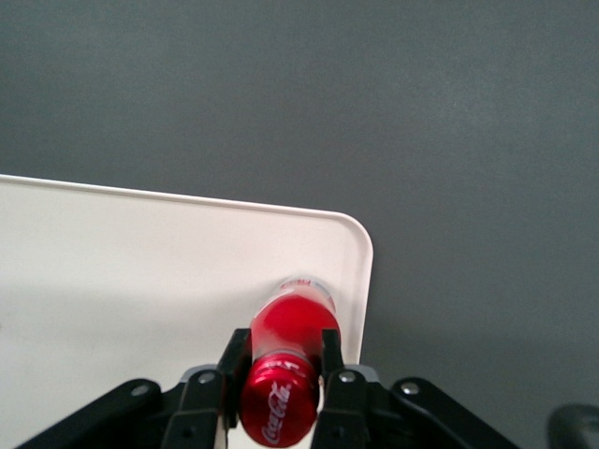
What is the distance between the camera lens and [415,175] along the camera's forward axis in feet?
1.015

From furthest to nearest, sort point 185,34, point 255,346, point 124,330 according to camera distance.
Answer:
point 124,330 → point 185,34 → point 255,346

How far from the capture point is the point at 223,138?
0.990 ft

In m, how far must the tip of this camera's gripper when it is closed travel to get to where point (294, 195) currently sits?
0.172

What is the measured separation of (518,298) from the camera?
1.061 feet

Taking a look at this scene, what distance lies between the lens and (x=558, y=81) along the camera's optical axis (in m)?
0.305

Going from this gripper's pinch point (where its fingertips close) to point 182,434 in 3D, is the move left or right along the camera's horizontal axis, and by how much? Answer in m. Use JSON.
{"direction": "left", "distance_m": 0.017}

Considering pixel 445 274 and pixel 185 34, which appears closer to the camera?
pixel 185 34

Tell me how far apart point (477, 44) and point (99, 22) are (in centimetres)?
31.2

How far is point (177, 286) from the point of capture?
0.313 metres

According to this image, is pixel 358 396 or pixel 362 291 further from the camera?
pixel 362 291

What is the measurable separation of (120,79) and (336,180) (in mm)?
197

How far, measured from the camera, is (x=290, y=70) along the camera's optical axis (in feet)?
0.976

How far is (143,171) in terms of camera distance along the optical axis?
0.992 ft

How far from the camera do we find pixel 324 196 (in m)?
0.309

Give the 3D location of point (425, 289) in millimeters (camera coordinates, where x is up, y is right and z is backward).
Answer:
(-57, 108, -320)

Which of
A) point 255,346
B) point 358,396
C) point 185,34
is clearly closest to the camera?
point 358,396

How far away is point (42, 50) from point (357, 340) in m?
0.359

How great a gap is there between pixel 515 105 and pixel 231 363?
0.313 meters

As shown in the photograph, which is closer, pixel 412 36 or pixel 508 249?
pixel 412 36

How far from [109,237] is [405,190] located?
0.257 metres

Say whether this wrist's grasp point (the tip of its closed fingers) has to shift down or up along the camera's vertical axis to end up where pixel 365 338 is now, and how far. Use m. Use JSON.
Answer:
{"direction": "down", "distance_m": 0.048}

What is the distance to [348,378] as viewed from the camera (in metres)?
0.107

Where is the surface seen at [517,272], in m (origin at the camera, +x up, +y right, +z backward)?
(-0.043, 0.191, -0.321)

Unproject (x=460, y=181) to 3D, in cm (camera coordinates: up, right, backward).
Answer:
(3.7, 13.6, -31.1)

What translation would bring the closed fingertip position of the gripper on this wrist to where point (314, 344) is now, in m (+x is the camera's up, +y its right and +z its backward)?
(0.001, 0.014, -0.002)

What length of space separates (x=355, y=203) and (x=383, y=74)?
110 millimetres
